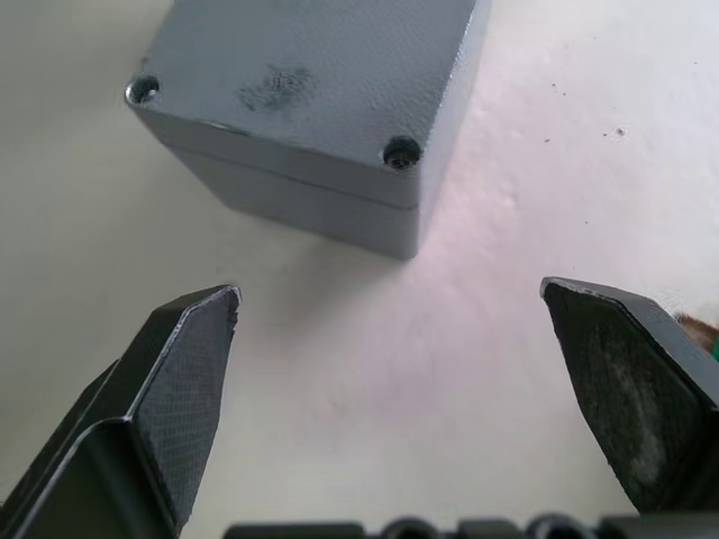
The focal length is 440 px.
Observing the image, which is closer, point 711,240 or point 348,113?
point 348,113

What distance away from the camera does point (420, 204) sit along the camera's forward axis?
0.334 feet

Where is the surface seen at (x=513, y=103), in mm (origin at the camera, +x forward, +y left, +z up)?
(145, -52, 54)

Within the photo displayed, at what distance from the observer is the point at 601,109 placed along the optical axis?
140 millimetres

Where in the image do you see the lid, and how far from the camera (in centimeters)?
(316,63), 9.3 centimeters

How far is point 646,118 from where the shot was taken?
0.450 ft

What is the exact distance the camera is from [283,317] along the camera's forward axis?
0.439 ft

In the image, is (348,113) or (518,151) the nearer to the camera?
(348,113)

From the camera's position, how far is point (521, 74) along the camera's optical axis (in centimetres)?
14.8

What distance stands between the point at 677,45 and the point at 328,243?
13.3cm

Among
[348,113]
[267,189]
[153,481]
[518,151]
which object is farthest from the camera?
[518,151]

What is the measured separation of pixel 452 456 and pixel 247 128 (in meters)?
0.095

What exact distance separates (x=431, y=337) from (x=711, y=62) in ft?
0.419

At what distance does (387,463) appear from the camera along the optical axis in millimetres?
117

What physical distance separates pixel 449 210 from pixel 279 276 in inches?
2.27

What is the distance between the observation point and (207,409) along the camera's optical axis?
0.081 meters

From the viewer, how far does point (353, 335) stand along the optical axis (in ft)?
0.427

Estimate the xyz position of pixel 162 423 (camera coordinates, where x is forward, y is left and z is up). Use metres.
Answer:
(0.064, 0.029, -0.023)
